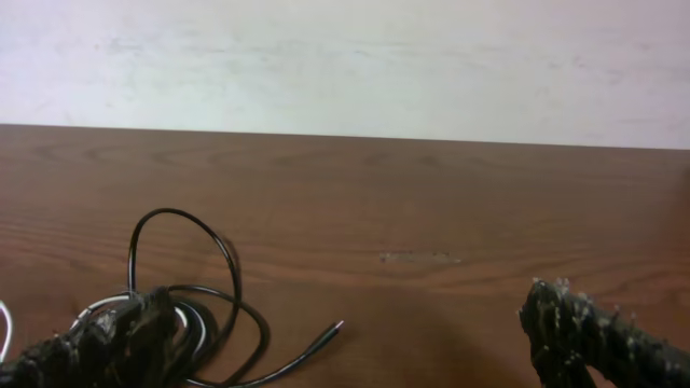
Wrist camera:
Of the two, the spot at pixel column 252, row 335 and the spot at pixel column 39, row 109, which is closest to the camera? The spot at pixel column 252, row 335
I want to know how far the spot at pixel column 240, row 54 is from the camera. No need to be exact. 54 centimeters
The spot at pixel column 391, row 66 — depth? No need to be exact. 54 centimeters
Report the depth value at the spot at pixel column 110, row 192. No need to be exact. 45 centimeters
Range to the spot at pixel column 276, row 41? No need to be exact. 52 centimeters
How much distance separates the camera from the spot at pixel column 568, row 340? No need to be exact. 7 centimeters
